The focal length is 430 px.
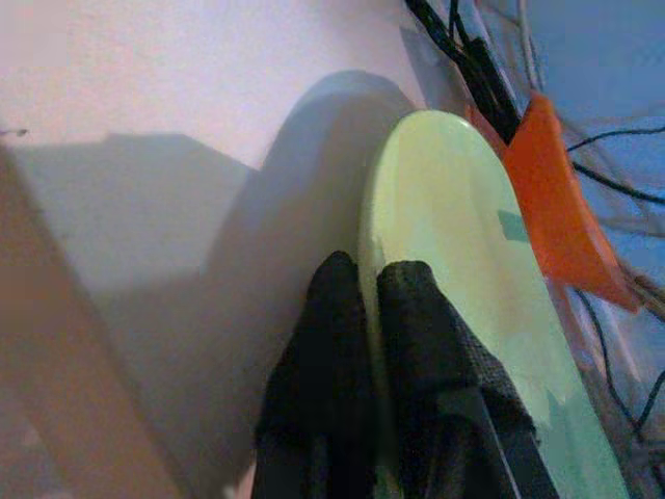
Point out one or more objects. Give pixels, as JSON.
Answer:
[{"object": "green plate", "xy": [457, 260]}]

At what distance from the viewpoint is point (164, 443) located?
0.064m

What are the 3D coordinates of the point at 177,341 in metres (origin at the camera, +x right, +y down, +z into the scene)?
(-0.026, 0.015, 0.071)

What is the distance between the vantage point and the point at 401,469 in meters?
0.064

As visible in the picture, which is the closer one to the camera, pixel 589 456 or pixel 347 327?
pixel 347 327

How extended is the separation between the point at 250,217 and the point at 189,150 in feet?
0.064

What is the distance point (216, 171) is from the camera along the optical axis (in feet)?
0.304

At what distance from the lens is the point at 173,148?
0.283 ft

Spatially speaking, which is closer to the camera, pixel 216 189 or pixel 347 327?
pixel 347 327

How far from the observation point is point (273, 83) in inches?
4.75

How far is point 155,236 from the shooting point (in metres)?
0.076

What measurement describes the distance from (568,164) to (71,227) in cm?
24.9

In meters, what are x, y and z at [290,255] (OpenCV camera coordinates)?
(-0.010, 0.000, 0.099)

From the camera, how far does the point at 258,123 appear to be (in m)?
0.109

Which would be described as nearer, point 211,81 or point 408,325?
point 408,325

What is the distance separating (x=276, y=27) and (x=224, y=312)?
0.101 metres

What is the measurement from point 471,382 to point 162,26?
0.331ft

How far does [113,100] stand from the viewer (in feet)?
0.264
